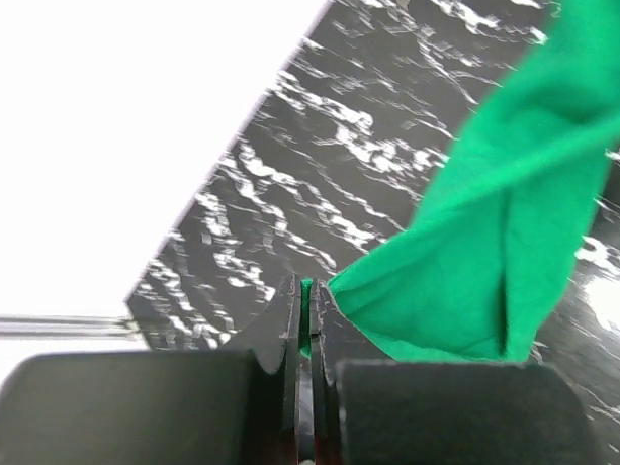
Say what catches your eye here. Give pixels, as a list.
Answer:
- cloth (494, 244)

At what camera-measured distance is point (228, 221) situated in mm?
666

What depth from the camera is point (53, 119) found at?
1.648ft

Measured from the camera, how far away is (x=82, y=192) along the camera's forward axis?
582mm

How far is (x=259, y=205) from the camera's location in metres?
0.64

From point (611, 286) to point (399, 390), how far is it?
0.44 m

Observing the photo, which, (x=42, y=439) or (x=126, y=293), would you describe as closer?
(x=42, y=439)

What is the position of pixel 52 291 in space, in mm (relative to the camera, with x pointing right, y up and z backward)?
(-425, -97, -645)

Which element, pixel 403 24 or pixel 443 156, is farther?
pixel 403 24

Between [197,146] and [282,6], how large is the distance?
10.13 inches

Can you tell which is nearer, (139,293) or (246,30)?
(246,30)

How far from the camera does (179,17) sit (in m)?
0.53

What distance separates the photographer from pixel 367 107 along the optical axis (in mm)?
570

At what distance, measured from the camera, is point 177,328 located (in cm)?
67.1

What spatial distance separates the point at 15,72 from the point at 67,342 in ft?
1.43

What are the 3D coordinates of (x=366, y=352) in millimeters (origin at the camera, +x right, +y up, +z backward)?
(11, -24, -79)

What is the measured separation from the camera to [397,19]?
0.58m

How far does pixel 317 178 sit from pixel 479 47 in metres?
0.27
